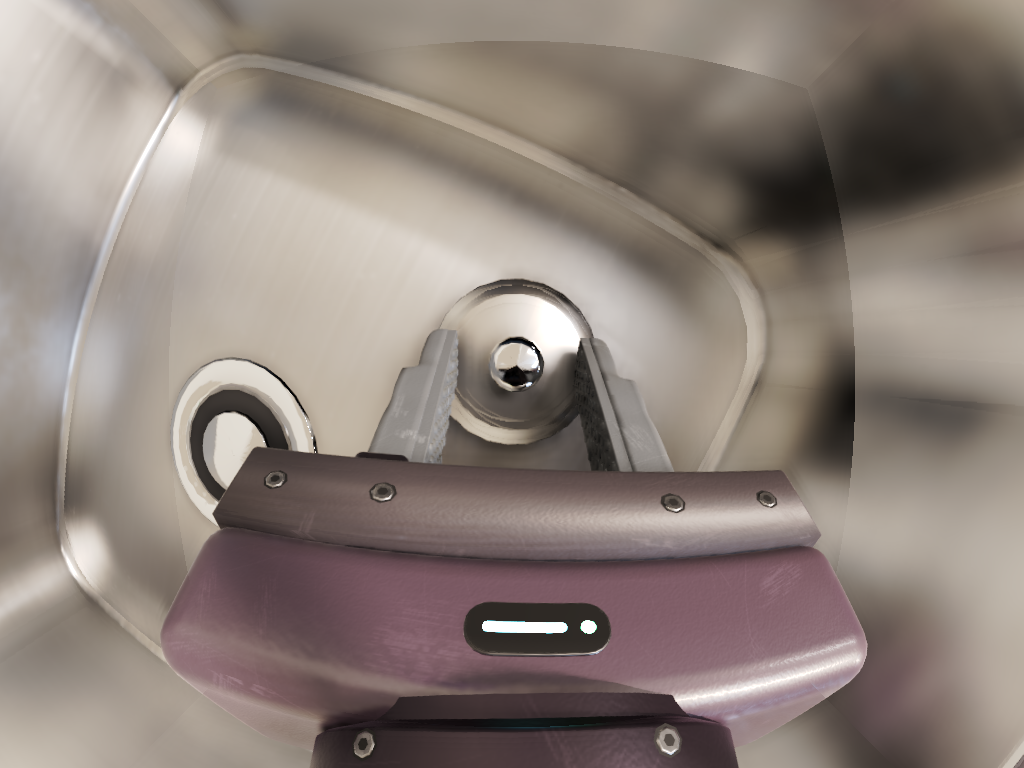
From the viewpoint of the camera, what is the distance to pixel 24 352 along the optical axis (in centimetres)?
13.0

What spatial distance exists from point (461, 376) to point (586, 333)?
5.3 cm

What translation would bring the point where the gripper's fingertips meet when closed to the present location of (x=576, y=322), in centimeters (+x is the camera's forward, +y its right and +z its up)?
(0.9, 2.4, 1.4)

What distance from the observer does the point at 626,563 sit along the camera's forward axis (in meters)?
0.06

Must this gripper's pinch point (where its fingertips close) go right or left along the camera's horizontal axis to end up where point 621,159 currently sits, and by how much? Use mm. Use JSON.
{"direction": "right", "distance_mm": 41}

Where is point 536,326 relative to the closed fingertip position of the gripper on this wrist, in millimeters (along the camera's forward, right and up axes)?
(7, 8, 12)

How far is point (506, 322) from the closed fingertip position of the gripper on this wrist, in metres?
0.02

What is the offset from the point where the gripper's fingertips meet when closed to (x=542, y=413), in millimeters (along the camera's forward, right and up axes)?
(10, 10, -22)

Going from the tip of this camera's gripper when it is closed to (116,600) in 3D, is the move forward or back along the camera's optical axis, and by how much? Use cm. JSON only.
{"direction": "forward", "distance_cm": 2.3}

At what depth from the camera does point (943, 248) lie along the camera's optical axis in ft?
0.25

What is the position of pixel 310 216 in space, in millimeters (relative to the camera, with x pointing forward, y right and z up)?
(171, -90, 75)

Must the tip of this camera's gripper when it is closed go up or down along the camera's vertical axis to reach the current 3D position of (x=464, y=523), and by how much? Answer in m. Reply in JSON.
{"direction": "down", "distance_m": 0.032}

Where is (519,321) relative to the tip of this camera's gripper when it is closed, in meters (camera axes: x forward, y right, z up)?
(0.007, 0.001, 0.014)

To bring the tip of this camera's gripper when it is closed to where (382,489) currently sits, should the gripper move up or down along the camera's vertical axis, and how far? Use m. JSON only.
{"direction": "down", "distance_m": 0.028}

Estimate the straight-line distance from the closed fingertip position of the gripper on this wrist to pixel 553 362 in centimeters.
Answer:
1.7

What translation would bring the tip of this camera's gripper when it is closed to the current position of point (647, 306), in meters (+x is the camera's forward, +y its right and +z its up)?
(0.015, 0.056, 0.023)

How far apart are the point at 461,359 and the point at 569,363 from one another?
0.04 m

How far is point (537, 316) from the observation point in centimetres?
17.0

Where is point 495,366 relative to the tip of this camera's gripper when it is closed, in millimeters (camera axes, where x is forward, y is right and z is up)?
(-10, -8, -4)

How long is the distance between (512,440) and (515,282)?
0.209 ft
